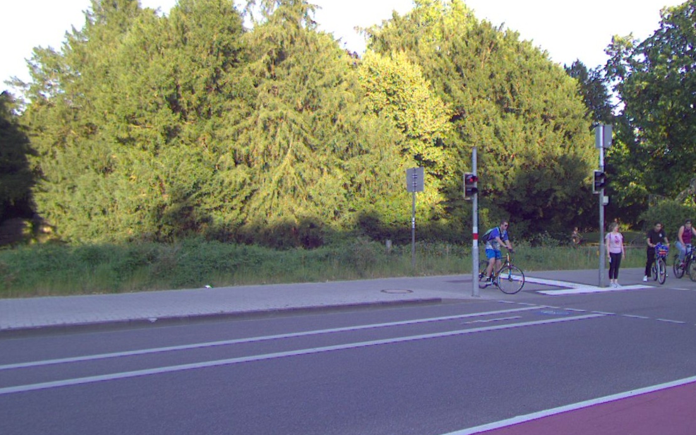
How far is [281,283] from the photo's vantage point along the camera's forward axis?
15803 mm

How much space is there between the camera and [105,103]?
114 ft

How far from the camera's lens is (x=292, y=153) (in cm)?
3633

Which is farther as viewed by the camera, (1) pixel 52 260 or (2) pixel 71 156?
(2) pixel 71 156

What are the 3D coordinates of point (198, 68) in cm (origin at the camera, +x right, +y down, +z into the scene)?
(-883, -844, 3691)

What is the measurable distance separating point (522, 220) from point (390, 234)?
1105 cm

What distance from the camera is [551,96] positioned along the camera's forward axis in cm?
3947

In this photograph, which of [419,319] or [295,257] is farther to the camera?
[295,257]

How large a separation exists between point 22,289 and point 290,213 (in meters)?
21.0

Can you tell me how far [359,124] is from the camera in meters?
36.4

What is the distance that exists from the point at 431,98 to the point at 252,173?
13.5 m

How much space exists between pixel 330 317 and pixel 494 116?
30.5 m

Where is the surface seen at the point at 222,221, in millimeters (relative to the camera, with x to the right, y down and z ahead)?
(-7002, 187, 35176)

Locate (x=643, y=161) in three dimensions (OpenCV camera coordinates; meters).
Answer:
(23.12, -4.24, 47.76)

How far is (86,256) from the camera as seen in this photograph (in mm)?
16272

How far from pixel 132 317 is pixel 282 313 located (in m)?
2.59

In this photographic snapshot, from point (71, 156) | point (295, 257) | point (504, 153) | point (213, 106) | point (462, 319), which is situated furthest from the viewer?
point (504, 153)

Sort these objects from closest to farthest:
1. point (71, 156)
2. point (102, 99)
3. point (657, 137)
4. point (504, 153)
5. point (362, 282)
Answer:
point (362, 282) < point (102, 99) < point (71, 156) < point (504, 153) < point (657, 137)

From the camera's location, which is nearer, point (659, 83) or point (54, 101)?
point (54, 101)

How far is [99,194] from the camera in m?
34.4

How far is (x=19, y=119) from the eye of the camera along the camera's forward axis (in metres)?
44.5

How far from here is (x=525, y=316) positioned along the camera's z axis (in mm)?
10368

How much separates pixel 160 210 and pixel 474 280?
20.7 meters
